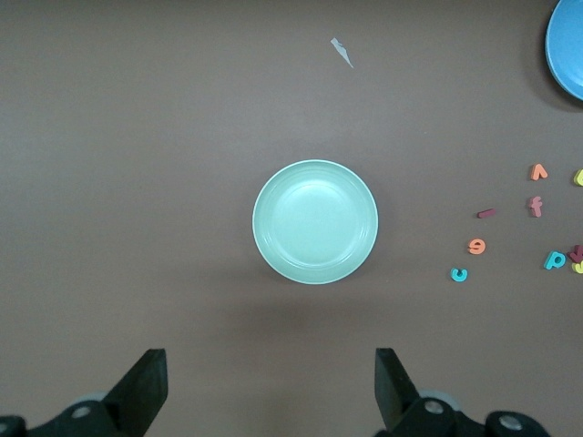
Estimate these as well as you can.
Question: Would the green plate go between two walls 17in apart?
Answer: yes

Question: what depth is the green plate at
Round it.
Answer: Around 22in.

